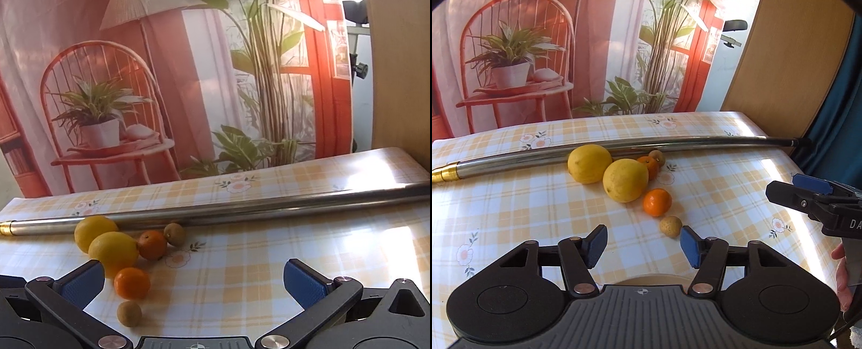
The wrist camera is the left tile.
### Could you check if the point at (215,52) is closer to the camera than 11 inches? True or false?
False

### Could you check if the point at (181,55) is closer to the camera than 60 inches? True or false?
True

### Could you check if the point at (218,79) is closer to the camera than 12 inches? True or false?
False

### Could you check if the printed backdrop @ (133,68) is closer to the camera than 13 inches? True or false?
False

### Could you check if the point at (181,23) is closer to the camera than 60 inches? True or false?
True

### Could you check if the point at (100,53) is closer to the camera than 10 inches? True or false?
False

